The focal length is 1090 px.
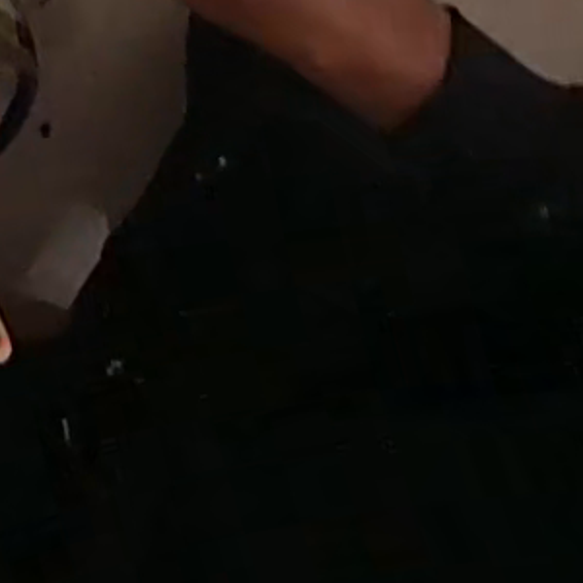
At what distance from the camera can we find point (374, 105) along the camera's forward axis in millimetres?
386

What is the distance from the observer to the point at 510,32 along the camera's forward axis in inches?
36.72

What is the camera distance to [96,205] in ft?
3.080

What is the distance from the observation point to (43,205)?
36.86 inches

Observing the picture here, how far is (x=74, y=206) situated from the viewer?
93.8 cm

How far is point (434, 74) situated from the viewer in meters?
0.384

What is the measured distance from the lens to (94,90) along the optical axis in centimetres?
91.5

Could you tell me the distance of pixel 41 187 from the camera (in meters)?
0.934

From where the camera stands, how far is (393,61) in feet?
1.249
